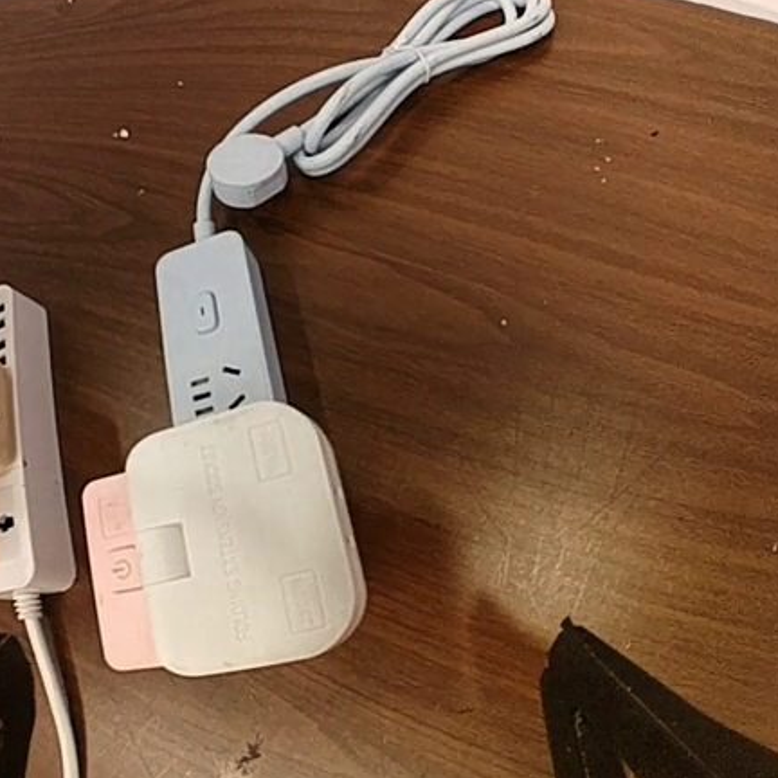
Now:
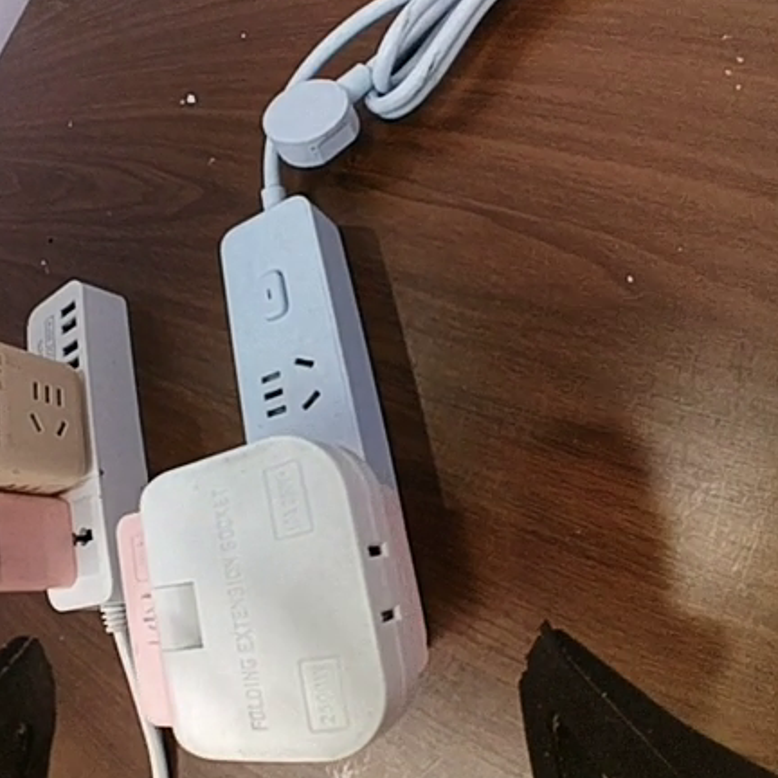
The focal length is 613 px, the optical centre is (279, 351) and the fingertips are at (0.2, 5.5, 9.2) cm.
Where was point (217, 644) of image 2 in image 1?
[204, 571]
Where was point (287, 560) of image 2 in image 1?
[269, 497]
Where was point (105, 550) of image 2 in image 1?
[27, 535]
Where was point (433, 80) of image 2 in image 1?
[355, 148]
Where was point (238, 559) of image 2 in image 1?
[224, 499]
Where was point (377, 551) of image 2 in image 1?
[337, 492]
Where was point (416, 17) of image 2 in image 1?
[352, 94]
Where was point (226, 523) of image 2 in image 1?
[213, 471]
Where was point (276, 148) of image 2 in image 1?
[213, 188]
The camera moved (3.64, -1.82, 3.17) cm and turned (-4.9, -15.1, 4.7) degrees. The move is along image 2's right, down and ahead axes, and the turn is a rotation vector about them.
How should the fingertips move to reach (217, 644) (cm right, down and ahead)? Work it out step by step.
Match in image 1: (204, 571)
Lens distortion: significant, but it mostly cancels in the depth
Without the rotation = (204, 571) rotated by (4.9, 15.1, -4.7) degrees = (382, 513)
Shift in x = 382 − 217 = 165 px
Pixels from centre = 382 − 279 = 103 px
Depth = (focal length × move right − pixels from centre × move ahead) / shift = (613 × 3.64 − 103 × 3.17) / 165 = (2231.32 − 326.51) / 165 = 1904.81 / 165 = 11.5 cm
Right of the camera ≈ -1.3 cm
Down from the camera ≈ 6.0 cm
From the fingertips = (right, down, depth) − fingertips = (-1.3, 6.0, 11.5) − (0.2, 5.5, 9.2) = (-1.5, 0.5, 2.3) cm
Would closing now pinch that exact spot? no
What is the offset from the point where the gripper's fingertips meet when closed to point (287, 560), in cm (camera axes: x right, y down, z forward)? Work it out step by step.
Match in image 1: (269, 497)
Lens distortion: small
Without the rotation = (269, 497) rotated by (4.9, 15.1, -4.7) degrees = (443, 440)
Shift in x = 443 − 287 = 156 px
Pixels from centre = 443 − 279 = 164 px
Depth = (focal length × move right − pixels from centre × move ahead) / shift = (613 × 3.64 − 164 × 3.17) / 156 = (2231.32 − 519.88) / 156 = 1711.44 / 156 = 11.0 cm
Right of the camera ≈ 0.2 cm
Down from the camera ≈ 3.9 cm
From the fingertips = (right, down, depth) − fingertips = (0.2, 3.9, 11.0) − (0.2, 5.5, 9.2) = (0.0, -1.6, 1.8) cm
Would closing now pinch that exact spot? no
